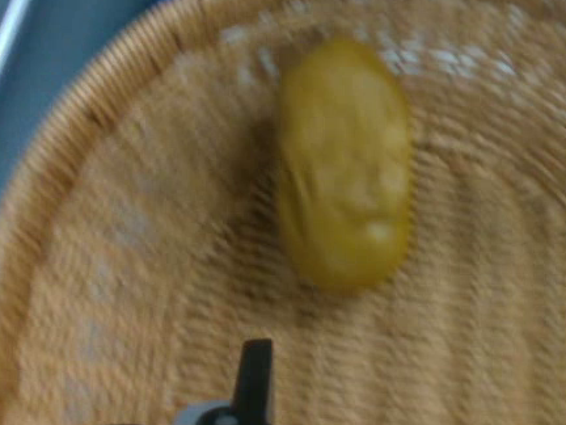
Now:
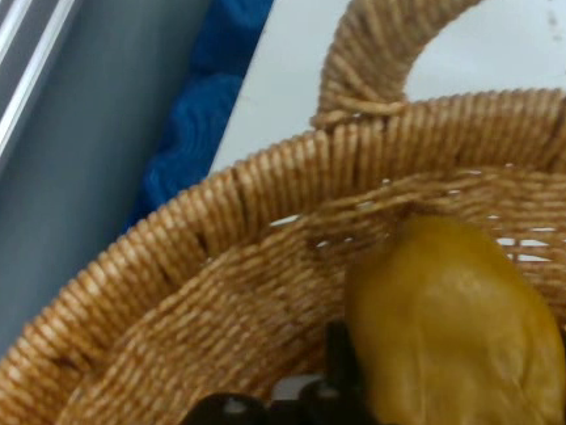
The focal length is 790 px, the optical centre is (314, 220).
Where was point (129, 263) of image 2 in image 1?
[130, 50]
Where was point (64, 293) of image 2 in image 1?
[89, 66]
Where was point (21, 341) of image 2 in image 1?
[64, 97]
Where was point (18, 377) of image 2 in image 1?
[66, 122]
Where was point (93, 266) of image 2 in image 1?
[105, 50]
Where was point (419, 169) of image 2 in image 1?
out of view
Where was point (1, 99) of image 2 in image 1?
out of view
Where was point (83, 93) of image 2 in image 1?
out of view
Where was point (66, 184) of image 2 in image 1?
[70, 48]
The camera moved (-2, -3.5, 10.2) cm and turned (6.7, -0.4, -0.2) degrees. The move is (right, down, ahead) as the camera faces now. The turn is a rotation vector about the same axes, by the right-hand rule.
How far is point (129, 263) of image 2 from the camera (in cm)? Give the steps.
Same point in image 1: (130, 50)
Lens distortion: small
With the camera's turn undone = (130, 50) rotated by (-6.7, 0.4, 0.2) degrees = (139, 144)
Shift in y = 144 − 263 = -119 px
Pixels from centre = 144 − 220 = -76 px
Depth = (focal length × move down − pixels from centre × move ahead) / shift = (790 × (-3.5) − (-76) × 10.2) / (-119) = (-2765 − (-775.2)) / (-119) = -1989.8 / (-119) = 16.7 cm
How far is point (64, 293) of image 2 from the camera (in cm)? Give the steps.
Same point in image 1: (89, 66)
Lens distortion: small
With the camera's turn undone = (89, 66) rotated by (-6.7, 0.4, 0.2) degrees = (99, 160)
Shift in y = 160 − 293 = -133 px
Pixels from centre = 160 − 220 = -60 px
Depth = (focal length × move down − pixels from centre × move ahead) / shift = (790 × (-3.5) − (-60) × 10.2) / (-133) = (-2765 − (-612)) / (-133) = -2153 / (-133) = 16.2 cm
